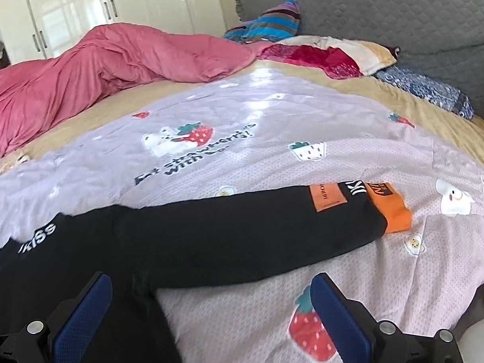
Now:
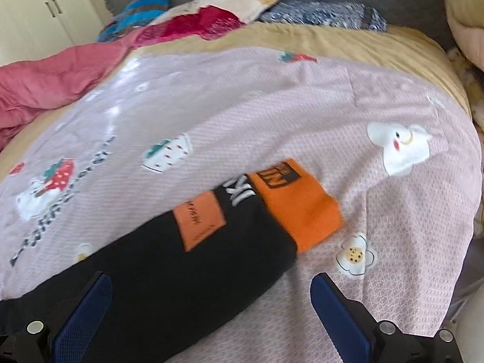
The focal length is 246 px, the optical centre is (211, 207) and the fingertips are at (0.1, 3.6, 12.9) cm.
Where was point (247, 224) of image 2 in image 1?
[359, 207]
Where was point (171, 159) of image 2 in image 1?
[310, 155]
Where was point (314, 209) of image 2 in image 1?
[398, 211]
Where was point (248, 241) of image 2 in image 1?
[359, 215]
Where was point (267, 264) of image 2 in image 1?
[367, 232]
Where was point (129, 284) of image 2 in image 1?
[269, 219]
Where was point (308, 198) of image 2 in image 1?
[395, 205]
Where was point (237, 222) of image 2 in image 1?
[353, 204]
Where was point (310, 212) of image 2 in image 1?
[396, 212]
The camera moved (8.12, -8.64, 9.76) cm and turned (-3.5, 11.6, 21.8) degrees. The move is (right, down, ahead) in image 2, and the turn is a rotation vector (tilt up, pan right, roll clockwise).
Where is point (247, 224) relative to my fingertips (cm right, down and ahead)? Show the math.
In image 1: (359, 207)
Lens distortion: too large to triangulate
Depth ≈ 18.6 cm
Right of the camera = (x − centre x) × depth / focal length = (247 − 211) × 18.6 / 246 = 2.7 cm
Down from the camera = (y − centre y) × depth / focal length = (224 − 207) × 18.6 / 246 = 1.3 cm
From the fingertips = (right, down, depth) − fingertips = (2.7, 1.3, 18.6) − (0.1, 3.6, 12.9) = (2.6, -2.3, 5.7) cm
Between the fingers? no
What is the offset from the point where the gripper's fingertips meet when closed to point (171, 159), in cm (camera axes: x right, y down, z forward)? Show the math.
In image 1: (310, 155)
Lens distortion: too large to triangulate
Depth ≈ 26.4 cm
Right of the camera = (x − centre x) × depth / focal length = (171 − 211) × 26.4 / 246 = -4.3 cm
Down from the camera = (y − centre y) × depth / focal length = (159 − 207) × 26.4 / 246 = -5.2 cm
From the fingertips = (right, down, depth) − fingertips = (-4.3, -5.2, 26.4) − (0.1, 3.6, 12.9) = (-4.4, -8.8, 13.5) cm
Between the fingers? no
